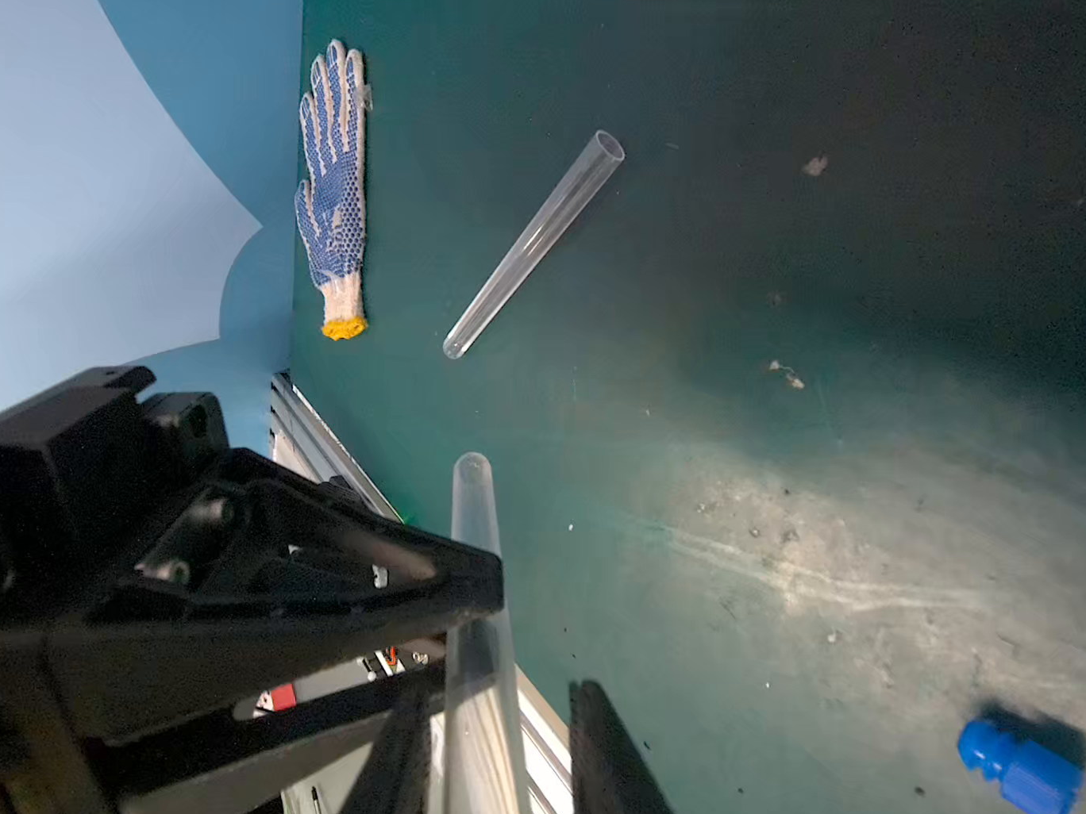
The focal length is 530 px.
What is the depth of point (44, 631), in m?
0.092
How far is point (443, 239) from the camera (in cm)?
33.0
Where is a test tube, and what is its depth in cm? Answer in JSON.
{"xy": [601, 156], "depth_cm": 22.8}
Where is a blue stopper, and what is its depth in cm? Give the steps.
Pixel: (1040, 781)
Opposite edges: (1002, 794), (1036, 743)
Apparent size = √((1036 - 1002)² + (794 - 743)²) = 61 px
Physical size ≈ 1.4 cm
Distance from the camera = focal length × physical size / apparent size = 530 × 1.4 / 61 = 12.2 cm
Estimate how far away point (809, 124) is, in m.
0.165
